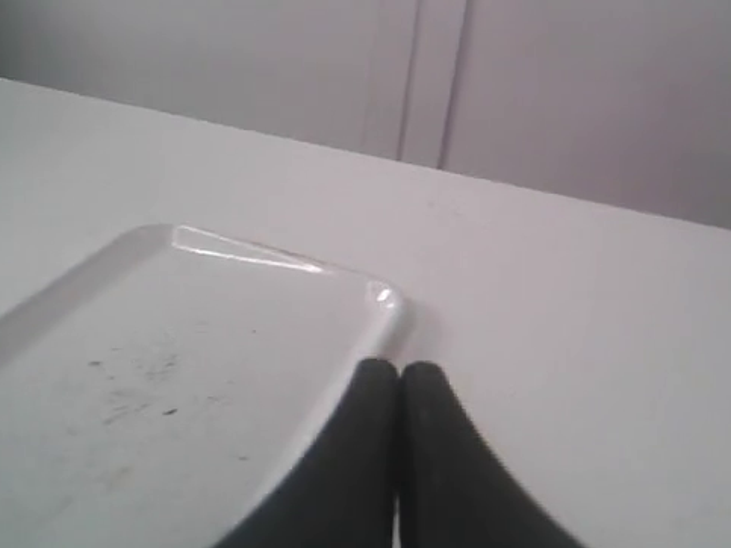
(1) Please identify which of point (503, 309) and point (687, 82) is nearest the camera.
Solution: Point (503, 309)
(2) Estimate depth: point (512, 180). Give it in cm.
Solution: Approx. 111.2 cm
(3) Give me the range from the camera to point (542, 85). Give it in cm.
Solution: Approx. 102.8 cm
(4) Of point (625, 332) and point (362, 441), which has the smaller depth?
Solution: Point (362, 441)
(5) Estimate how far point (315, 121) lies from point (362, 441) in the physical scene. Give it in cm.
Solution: Approx. 111.0 cm
